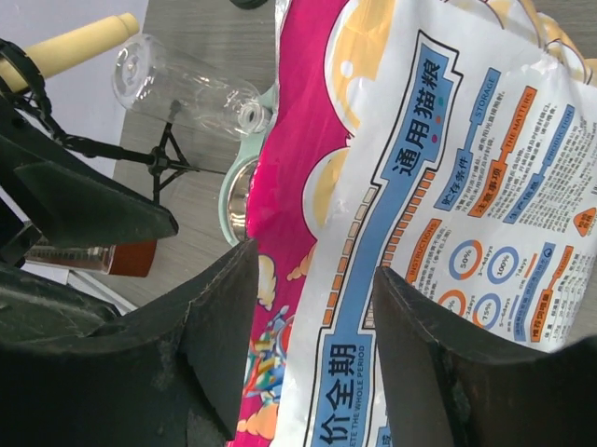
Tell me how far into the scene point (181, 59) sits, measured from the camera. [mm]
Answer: 378 millimeters
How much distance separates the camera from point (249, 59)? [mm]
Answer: 580 millimeters
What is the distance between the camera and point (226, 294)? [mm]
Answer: 117 millimeters
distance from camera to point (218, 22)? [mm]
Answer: 621 millimeters
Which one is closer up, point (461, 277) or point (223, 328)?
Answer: point (223, 328)
